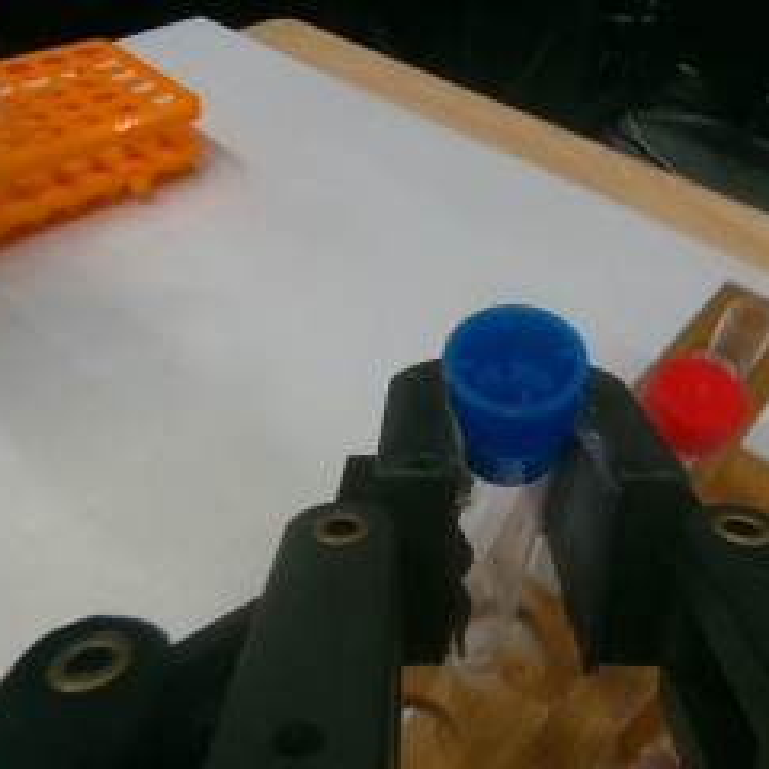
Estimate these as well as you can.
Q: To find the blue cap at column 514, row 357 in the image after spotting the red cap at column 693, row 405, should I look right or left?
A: Left
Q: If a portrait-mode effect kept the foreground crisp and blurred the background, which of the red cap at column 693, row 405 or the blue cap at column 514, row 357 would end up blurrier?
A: The red cap
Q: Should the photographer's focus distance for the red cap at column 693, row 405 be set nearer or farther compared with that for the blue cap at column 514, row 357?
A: Farther
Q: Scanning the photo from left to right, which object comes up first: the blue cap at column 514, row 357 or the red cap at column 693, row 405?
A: The blue cap
